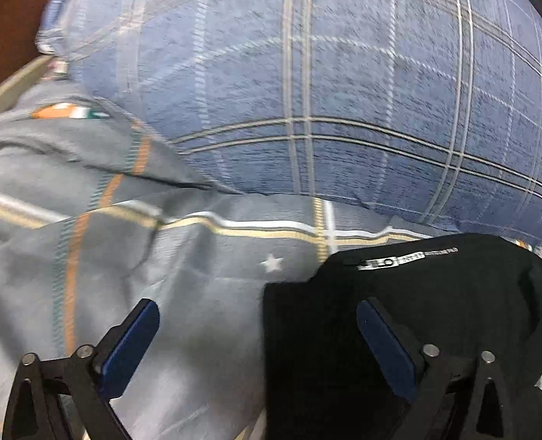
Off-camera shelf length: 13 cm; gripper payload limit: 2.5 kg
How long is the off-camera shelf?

13 cm

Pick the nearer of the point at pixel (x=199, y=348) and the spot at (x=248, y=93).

the point at pixel (x=199, y=348)

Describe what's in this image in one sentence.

Two dark gripper fingers are reaching toward a bunched black piece of cloth lying on grey fabric with coloured stripes and a small star, with blue plaid fabric behind it.

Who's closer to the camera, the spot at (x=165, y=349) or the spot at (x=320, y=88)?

the spot at (x=165, y=349)

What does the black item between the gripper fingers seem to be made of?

Soft cloth

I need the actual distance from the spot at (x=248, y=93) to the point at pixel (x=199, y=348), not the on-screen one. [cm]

approx. 20.2 cm

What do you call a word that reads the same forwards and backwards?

A palindrome

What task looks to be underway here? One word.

Grasping

